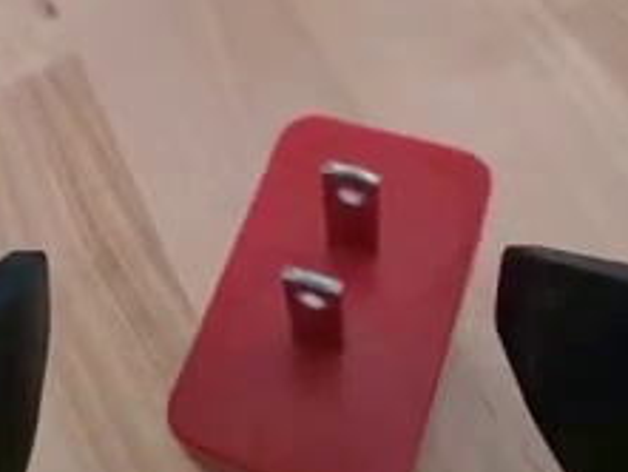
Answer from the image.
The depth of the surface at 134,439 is 6.3 inches.
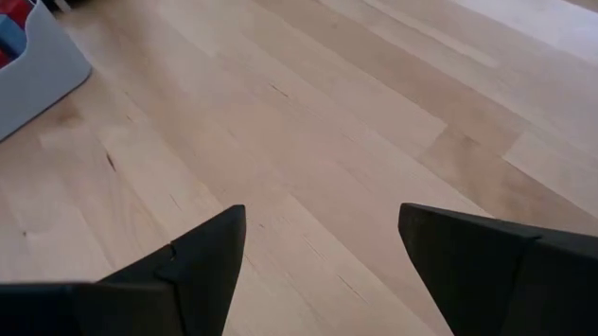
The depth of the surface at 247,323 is 8.3 inches.
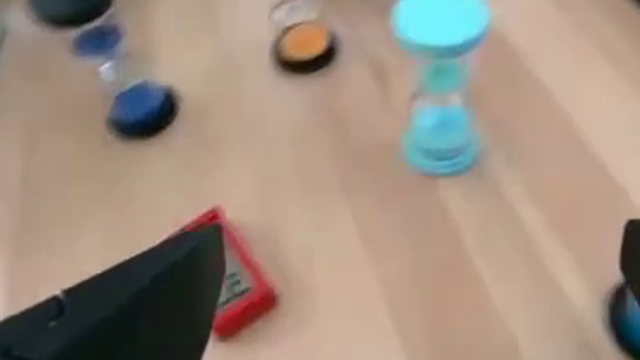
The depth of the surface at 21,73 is 17.3 inches.
